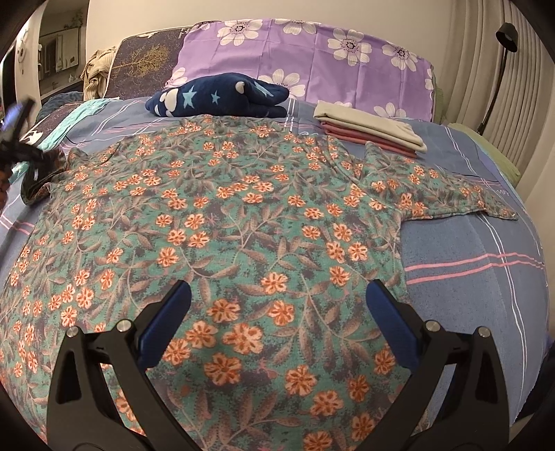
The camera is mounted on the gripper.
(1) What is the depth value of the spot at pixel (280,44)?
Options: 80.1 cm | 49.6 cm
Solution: 80.1 cm
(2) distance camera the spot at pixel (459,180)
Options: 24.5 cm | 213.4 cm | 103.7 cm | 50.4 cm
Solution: 24.5 cm
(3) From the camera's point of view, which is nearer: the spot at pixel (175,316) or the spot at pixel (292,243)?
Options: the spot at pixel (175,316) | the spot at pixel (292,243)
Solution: the spot at pixel (175,316)
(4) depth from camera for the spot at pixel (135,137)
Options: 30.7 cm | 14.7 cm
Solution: 30.7 cm
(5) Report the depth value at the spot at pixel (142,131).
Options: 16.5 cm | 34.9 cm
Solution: 34.9 cm
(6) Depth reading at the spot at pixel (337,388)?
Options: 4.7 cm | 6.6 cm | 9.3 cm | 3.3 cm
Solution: 9.3 cm
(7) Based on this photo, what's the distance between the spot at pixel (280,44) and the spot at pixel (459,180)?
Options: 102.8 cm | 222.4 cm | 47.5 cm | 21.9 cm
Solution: 102.8 cm
